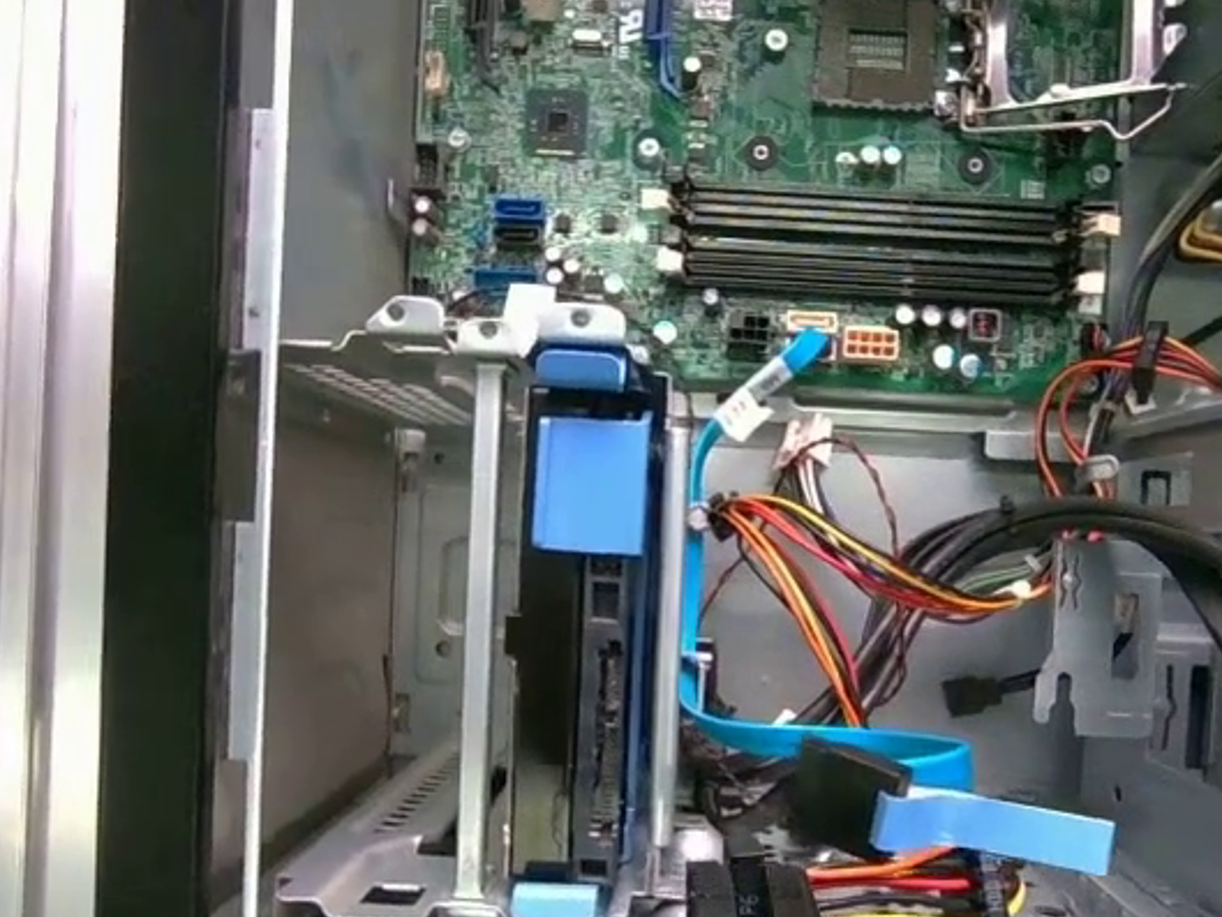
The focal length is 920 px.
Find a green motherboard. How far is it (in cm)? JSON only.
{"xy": [761, 121], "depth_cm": 32.0}
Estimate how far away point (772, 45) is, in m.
0.316
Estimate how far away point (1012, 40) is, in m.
0.320
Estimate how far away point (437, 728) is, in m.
0.337
